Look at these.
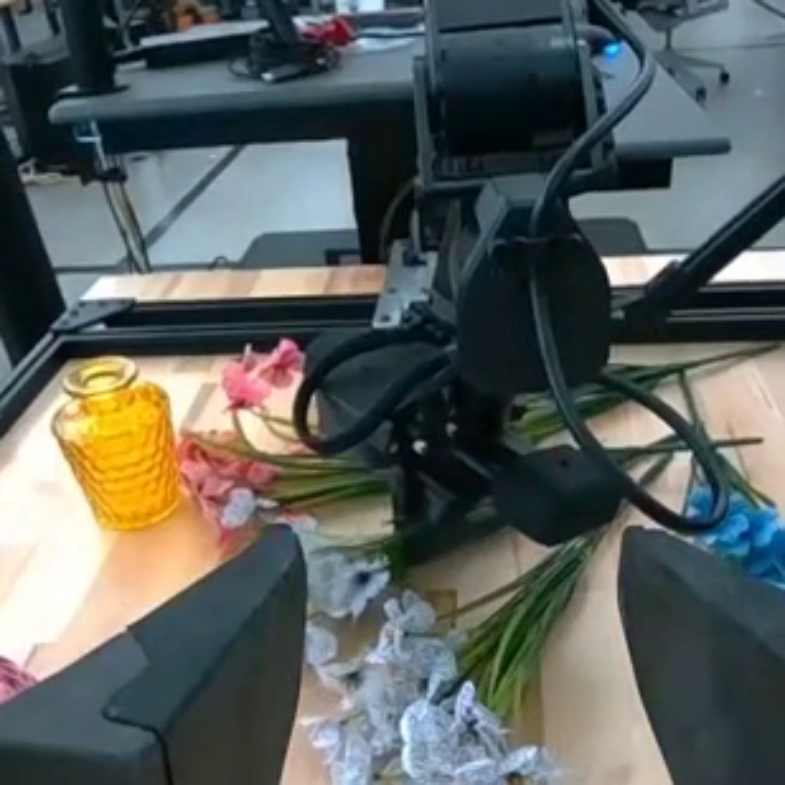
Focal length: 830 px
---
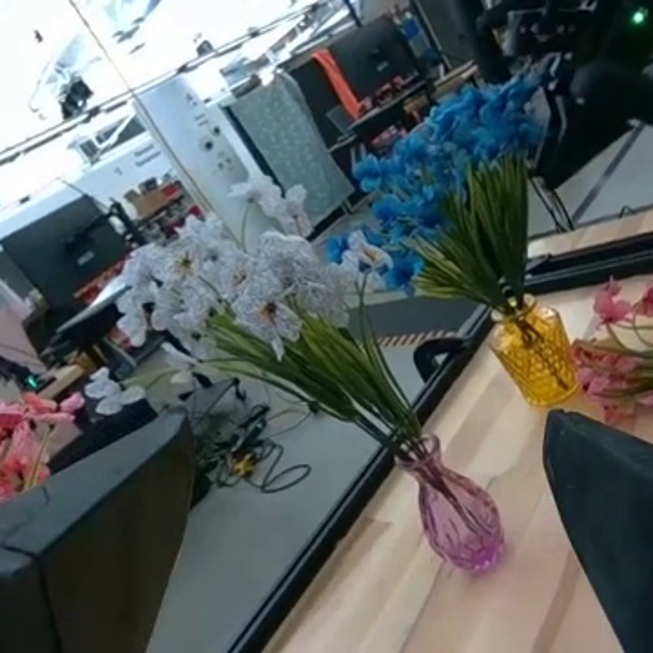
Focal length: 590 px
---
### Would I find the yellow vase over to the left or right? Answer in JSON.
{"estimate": "right"}

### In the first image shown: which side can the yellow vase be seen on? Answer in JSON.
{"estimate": "left"}

